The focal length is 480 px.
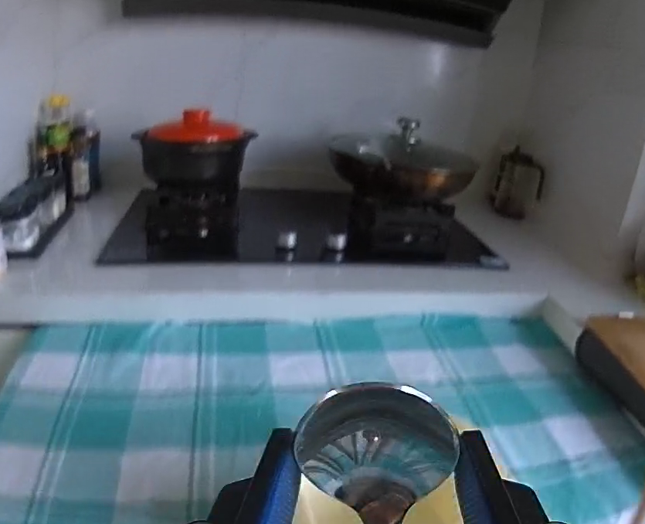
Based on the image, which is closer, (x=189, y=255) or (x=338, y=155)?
(x=189, y=255)

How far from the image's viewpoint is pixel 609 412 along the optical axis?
0.575m

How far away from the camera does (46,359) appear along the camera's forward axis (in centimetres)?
58.3

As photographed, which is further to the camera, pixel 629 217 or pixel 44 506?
pixel 629 217

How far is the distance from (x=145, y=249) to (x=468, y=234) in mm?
657

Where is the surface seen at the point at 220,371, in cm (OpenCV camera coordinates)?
(-13.5, 14.0, 60.5)

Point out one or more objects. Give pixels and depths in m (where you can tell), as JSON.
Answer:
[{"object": "checked cloth", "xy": [124, 429], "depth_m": 0.493}, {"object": "red-lidded pot", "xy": [194, 151], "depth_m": 0.820}, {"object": "wok", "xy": [402, 170], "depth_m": 0.838}, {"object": "steel spoon", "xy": [377, 446]}]

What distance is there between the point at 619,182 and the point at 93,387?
102.9 cm

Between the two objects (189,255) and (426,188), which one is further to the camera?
(426,188)

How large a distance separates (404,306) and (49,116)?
889 mm

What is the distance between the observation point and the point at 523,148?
48.14 inches

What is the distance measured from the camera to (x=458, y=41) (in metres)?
1.058

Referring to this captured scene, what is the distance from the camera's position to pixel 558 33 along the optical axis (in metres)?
1.050

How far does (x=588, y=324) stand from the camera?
67.8 cm

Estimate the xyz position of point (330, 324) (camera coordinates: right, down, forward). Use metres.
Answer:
(0.011, 0.096, 0.727)

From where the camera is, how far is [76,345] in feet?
2.032

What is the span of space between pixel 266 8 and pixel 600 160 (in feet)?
2.676

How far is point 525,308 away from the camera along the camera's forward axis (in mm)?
789
